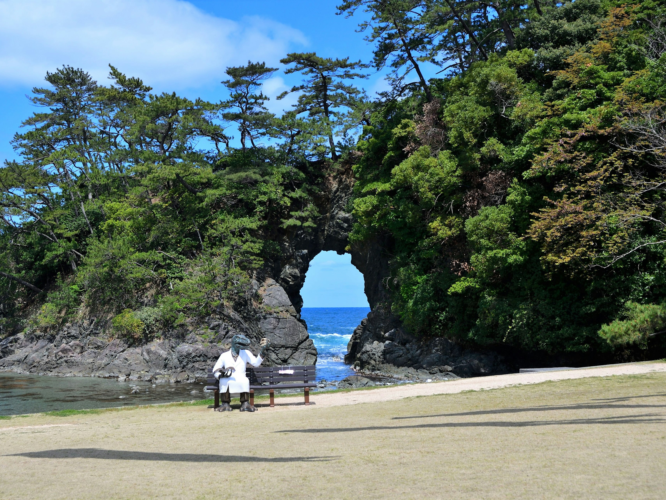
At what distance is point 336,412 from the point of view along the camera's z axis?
995 centimetres

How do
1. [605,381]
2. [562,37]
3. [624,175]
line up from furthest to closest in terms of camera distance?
[562,37] > [624,175] > [605,381]

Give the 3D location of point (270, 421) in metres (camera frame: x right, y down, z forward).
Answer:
(-1.16, 3.19, 9.35)

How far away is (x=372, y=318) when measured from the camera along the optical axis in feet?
96.3

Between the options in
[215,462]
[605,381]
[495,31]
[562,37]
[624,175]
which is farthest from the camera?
[495,31]

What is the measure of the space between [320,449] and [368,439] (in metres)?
0.81

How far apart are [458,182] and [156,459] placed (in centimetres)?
1906

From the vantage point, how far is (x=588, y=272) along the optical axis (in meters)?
16.8

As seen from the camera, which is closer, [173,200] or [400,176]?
[400,176]

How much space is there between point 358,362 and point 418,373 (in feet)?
17.8

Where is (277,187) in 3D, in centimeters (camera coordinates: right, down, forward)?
(-361, -405, 3284)

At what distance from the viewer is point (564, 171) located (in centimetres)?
1848

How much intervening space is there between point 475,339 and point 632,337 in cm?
792

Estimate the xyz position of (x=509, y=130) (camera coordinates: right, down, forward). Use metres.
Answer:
(7.66, -5.19, 21.93)

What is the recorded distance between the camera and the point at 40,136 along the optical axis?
114ft

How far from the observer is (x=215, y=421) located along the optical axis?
376 inches

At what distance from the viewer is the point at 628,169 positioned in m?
17.4

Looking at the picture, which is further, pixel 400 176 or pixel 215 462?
pixel 400 176

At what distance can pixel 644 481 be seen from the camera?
4.35 metres

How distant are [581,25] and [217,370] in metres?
20.2

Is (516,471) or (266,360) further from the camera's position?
(266,360)

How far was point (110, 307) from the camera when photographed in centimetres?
3073

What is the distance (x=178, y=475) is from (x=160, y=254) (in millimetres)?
26972
